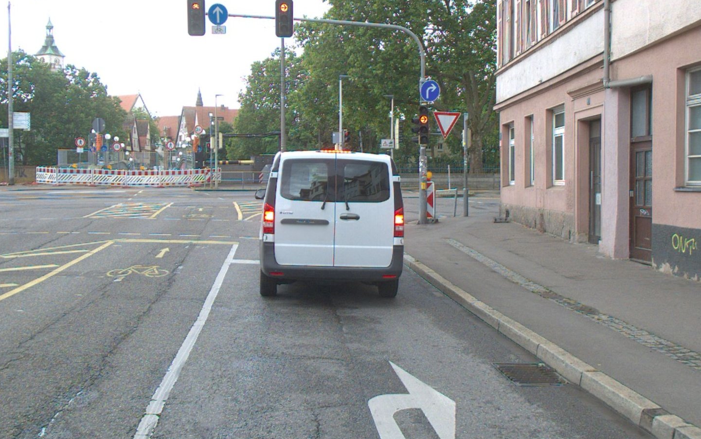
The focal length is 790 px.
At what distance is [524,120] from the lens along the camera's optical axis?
21.8 meters

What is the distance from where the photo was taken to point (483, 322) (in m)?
9.20

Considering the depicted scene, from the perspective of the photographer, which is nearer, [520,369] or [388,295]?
[520,369]

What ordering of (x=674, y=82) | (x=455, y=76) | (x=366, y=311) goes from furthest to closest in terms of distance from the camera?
1. (x=455, y=76)
2. (x=674, y=82)
3. (x=366, y=311)

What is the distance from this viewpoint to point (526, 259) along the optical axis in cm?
1460

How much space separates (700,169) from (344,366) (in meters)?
7.95

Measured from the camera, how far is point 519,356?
7307 mm

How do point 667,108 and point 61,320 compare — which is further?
point 667,108

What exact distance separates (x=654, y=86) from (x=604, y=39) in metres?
1.84

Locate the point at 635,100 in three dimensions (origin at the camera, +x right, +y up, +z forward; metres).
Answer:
(5.11, 2.04, 14.16)

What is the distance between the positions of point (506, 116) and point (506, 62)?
158 cm

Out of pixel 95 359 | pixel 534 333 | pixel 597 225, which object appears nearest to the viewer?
pixel 95 359

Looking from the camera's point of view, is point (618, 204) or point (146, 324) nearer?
point (146, 324)

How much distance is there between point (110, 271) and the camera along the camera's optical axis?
12.6m

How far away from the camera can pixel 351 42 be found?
48.2 metres

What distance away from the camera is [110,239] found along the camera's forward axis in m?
17.3

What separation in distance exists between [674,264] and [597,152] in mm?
4432

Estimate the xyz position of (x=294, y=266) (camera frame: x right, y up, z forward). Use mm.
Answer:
(-694, -552, 9655)

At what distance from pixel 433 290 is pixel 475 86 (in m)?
44.9

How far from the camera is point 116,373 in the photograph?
21.1 ft

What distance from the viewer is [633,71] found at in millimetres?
13963

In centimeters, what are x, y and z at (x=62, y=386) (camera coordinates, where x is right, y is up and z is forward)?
(-219, -121, 597)

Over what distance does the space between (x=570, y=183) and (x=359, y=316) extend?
9.72 meters
